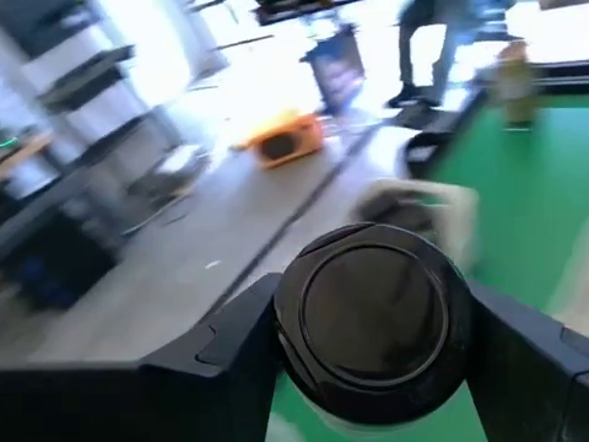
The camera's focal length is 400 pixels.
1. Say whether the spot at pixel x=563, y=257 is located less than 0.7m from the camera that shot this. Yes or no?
Yes.
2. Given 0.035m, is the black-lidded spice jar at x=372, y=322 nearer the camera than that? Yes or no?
No.
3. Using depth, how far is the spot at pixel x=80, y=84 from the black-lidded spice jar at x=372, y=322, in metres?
About 3.98m.
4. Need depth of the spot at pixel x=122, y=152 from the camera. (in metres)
That's 3.66m.
